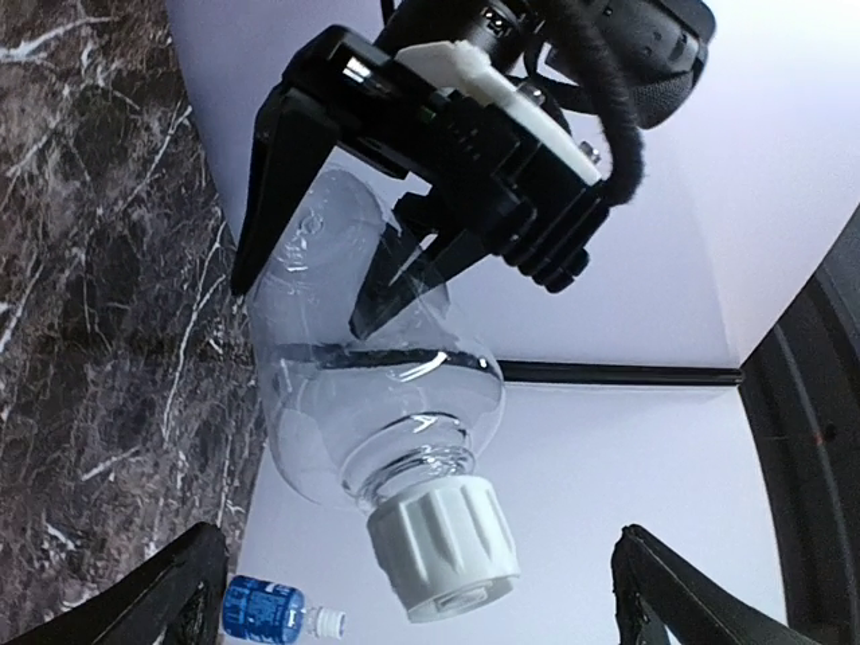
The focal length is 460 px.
Express the bottle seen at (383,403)'s location in a fingertip-centered frame whose axes match the camera (x forward, y left, z up). Units: centimetres. -> (0.9, 0.8, 3.4)
What is the position of the blue label in centimetres, measured from the camera along the axes x forward, y left, z up? -> (35.1, 14.2, -26.6)
